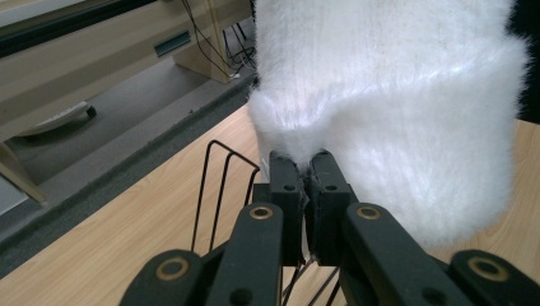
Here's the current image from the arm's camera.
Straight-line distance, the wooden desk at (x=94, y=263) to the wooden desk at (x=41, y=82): 104cm.
